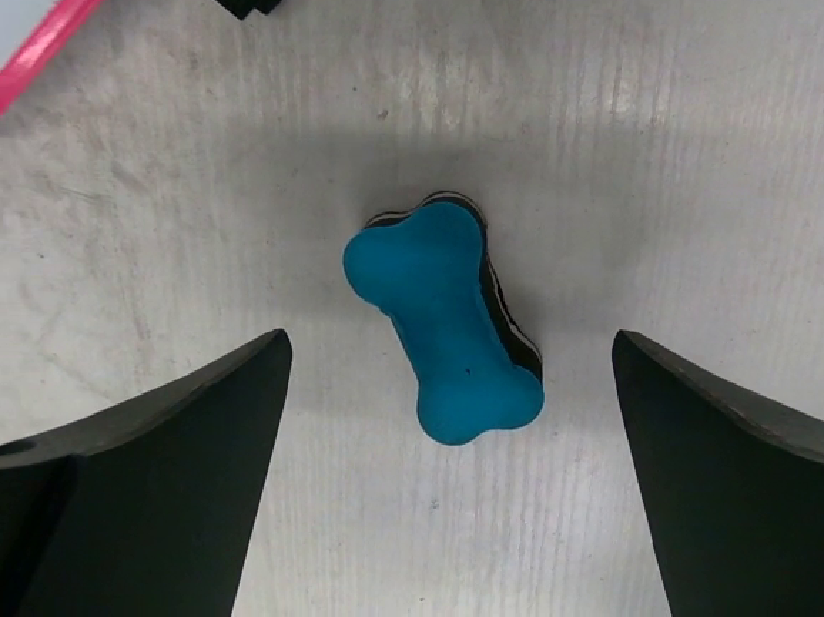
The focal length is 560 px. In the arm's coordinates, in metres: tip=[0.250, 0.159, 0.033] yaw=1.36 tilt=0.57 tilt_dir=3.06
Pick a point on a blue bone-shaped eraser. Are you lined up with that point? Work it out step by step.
Blue bone-shaped eraser: at (442, 325)
Spot straight below the gripper: (452, 338)
Gap right in the picture ~ -0.003 m
Gap up in the picture ~ 0.003 m
Picture right, in the arm's axes = (cos(yaw), sin(yaw)) = (cos(1.36), sin(1.36)) = (0.209, 0.978)
Picture up, in the arm's axes = (-sin(yaw), cos(yaw)) = (-0.978, 0.209)
Move = gap right * picture right + gap up * picture up = -0.003 * (0.209, 0.978) + 0.003 * (-0.978, 0.209) = (-0.004, -0.002) m
Target = tip + move = (0.250, 0.159) + (-0.004, -0.002) = (0.246, 0.157) m
Distance to move = sqrt((-0.004)**2 + (-0.002)**2) = 0.004 m
Lined up (within 0.02 m)? 0.004 < 0.02, so yes
